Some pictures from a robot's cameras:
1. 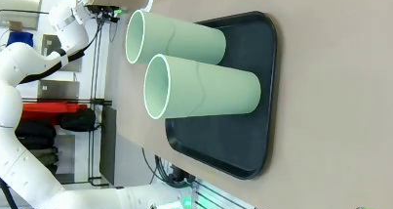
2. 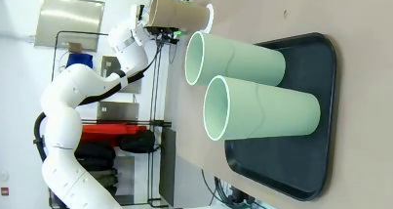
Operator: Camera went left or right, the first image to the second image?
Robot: left
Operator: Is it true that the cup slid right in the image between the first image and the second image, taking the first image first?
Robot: yes
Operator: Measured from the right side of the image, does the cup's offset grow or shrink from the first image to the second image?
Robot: shrink
